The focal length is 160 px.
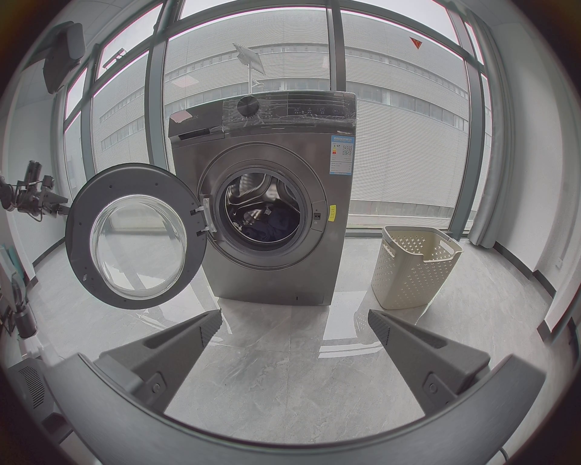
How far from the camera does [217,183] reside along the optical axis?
0.471 meters

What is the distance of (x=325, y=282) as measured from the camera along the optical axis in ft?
2.035

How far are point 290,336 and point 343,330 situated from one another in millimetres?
229

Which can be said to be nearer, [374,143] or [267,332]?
[267,332]

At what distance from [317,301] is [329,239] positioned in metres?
0.328

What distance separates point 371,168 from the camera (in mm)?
1123

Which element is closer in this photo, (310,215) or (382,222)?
(310,215)

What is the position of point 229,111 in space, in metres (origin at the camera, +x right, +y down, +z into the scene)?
(-0.175, -0.337, 0.356)

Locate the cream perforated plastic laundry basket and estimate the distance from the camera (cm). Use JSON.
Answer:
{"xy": [406, 273], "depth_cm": 53.4}

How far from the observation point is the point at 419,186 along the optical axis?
45.44 inches

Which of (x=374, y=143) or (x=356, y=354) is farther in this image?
(x=374, y=143)

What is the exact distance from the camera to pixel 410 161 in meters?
1.061

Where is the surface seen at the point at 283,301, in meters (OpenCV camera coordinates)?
(-0.036, 0.326, 0.692)

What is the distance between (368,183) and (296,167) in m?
0.998

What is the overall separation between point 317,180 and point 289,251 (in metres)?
0.264

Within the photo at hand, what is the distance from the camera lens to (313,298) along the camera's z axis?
26.43 inches

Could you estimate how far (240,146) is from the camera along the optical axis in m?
0.409

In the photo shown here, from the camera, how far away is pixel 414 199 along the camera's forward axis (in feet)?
4.006
